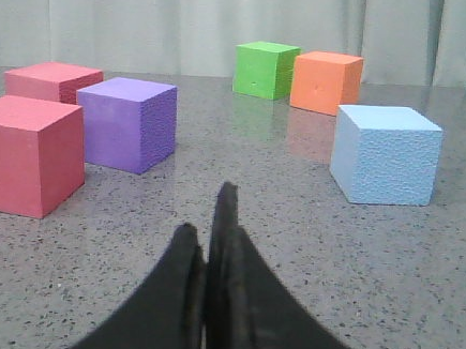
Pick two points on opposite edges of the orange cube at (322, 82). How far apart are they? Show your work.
Actual span ≈ 7.9 cm
Edge pixels: (293, 78), (359, 87)
Apparent span = √((359 − 293)² + (87 − 78)²) = 67 px
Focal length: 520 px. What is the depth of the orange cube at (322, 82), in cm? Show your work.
Depth = focal length × actual span / apparent span = 520 × 7.9 / 67 = 61.3 cm
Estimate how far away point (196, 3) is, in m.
0.740
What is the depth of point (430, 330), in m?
0.259
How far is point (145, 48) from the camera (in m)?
0.754
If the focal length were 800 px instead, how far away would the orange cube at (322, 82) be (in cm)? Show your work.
Depth = focal length × actual span / apparent span = 800 × 7.9 / 67 = 94.3 cm
